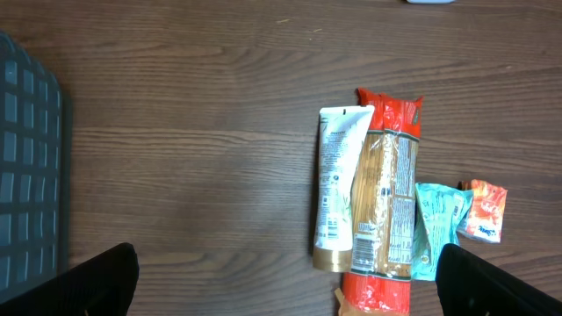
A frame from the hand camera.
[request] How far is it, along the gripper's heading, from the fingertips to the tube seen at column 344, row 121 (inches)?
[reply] Approx. 11.3 in.
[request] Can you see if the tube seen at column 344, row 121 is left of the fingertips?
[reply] No
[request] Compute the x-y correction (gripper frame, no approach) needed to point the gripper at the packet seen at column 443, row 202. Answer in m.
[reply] It's 0.212 m right and 0.143 m down in the gripper's frame.
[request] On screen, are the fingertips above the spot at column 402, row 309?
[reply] Yes.
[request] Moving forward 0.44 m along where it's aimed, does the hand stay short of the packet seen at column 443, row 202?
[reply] No
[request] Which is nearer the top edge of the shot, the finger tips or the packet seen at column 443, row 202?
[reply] The packet seen at column 443, row 202 is closer to the top edge than the finger tips.
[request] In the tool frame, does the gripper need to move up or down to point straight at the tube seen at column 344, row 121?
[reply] For pointing at the tube seen at column 344, row 121, the required vertical shift in the end effector's frame is down.
